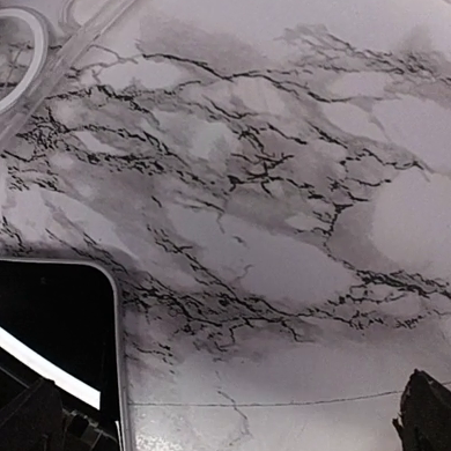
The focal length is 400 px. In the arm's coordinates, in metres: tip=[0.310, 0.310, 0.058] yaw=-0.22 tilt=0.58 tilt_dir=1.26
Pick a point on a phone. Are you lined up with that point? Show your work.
Phone: pixel (34, 319)
Spot straight below the gripper: (224, 359)
Error right in the picture ≈ -0.069 m
Error up in the picture ≈ 0.015 m
Picture right, in the arm's axes = (cos(yaw), sin(yaw)) = (cos(-0.22), sin(-0.22)) = (0.976, -0.218)
Picture up, in the arm's axes = (-sin(yaw), cos(yaw)) = (0.218, 0.976)
Move = error right × picture right + error up × picture up = -0.069 × (0.976, -0.218) + 0.015 × (0.218, 0.976) = (-0.064, 0.030) m
New position = tip + move = (0.310, 0.310) + (-0.064, 0.030) = (0.246, 0.340) m
Length of the move = √((-0.064)² + 0.030²) = 0.071 m
Lined up (within 0.02 m)? 0.071 ≥ 0.02, so no
